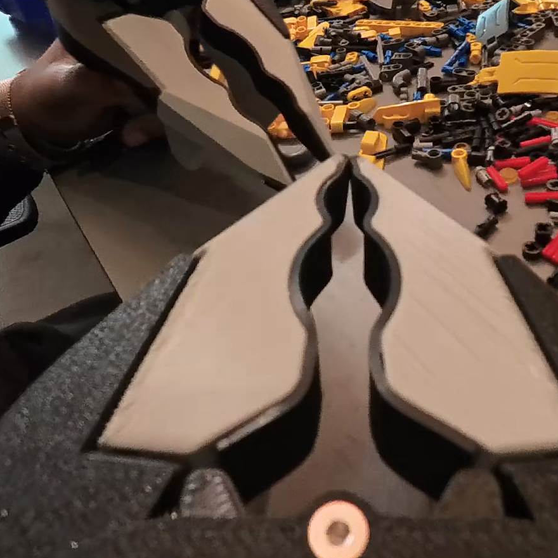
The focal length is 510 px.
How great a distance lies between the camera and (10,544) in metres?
0.064

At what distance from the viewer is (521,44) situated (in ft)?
0.936

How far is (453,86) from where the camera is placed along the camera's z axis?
0.889 ft

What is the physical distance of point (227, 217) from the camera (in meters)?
0.258

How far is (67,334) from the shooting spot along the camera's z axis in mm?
423

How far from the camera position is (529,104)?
9.59 inches

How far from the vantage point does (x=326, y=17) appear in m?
0.404

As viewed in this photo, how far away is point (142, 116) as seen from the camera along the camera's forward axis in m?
0.282

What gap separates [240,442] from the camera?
2.75 inches
